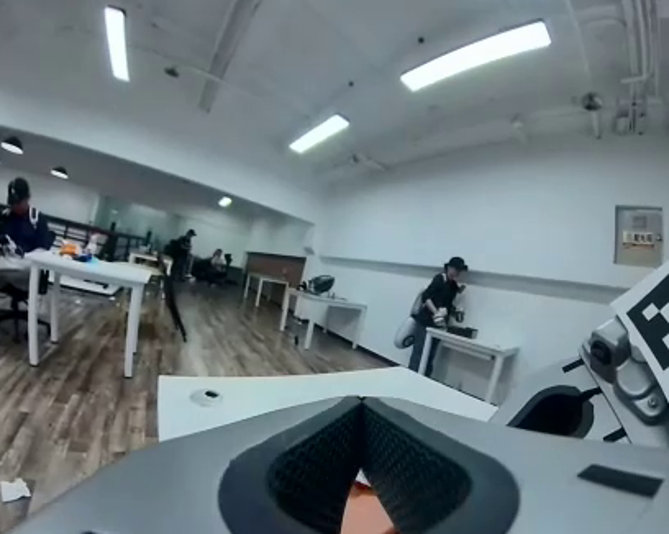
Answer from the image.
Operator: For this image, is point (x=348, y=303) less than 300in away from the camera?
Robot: yep
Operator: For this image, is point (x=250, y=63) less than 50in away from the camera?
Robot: nope
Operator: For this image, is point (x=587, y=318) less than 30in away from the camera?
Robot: nope
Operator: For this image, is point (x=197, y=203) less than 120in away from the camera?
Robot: nope
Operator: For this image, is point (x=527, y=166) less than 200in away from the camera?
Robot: yep
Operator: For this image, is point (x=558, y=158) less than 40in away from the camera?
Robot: nope
